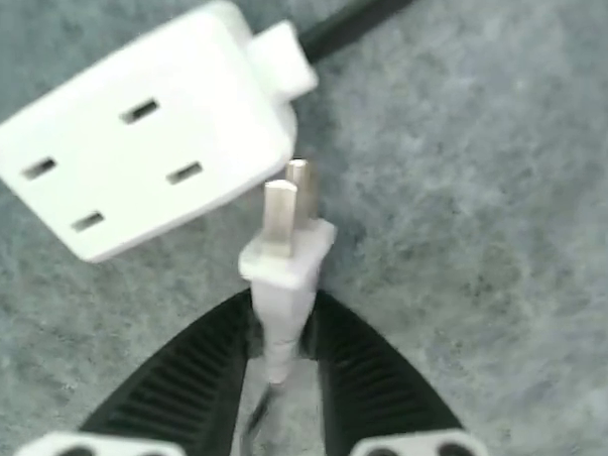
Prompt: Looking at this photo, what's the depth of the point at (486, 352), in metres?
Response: Approx. 0.121 m.

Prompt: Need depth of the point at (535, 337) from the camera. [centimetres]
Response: Approx. 11.7 cm.

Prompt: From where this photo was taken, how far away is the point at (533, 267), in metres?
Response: Approx. 0.105 m.

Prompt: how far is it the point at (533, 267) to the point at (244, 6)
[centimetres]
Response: Approx. 8.4 cm.

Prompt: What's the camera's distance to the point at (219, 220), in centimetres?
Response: Approx. 10.6 cm.

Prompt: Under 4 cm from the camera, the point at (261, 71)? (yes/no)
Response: No.

